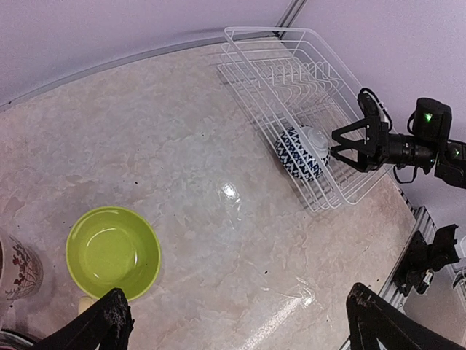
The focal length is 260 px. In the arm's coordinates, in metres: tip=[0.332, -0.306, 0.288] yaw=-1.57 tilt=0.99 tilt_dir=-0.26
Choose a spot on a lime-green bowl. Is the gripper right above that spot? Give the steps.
Lime-green bowl: pixel (112, 244)
Spot straight below the gripper: (165, 299)
Offset right in the image ≈ -0.077 m
Offset up in the image ≈ 0.064 m
Image right, in the arm's axes = (cos(yaw), sin(yaw)) = (cos(-1.57), sin(-1.57)) = (0.001, -1.000)
Image up, in the arm's axes = (-sin(yaw), cos(yaw)) = (1.000, 0.001)
Move = offset right × image right + offset up × image up = -0.077 × (0.001, -1.000) + 0.064 × (1.000, 0.001) = (0.064, 0.077) m
Goal = tip + move = (0.332, -0.306) + (0.064, 0.077) = (0.396, -0.229) m
Distance to move = √(0.064² + 0.077²) = 0.100 m
Lined up (within 0.02 m)? 0.100 ≥ 0.02, so no
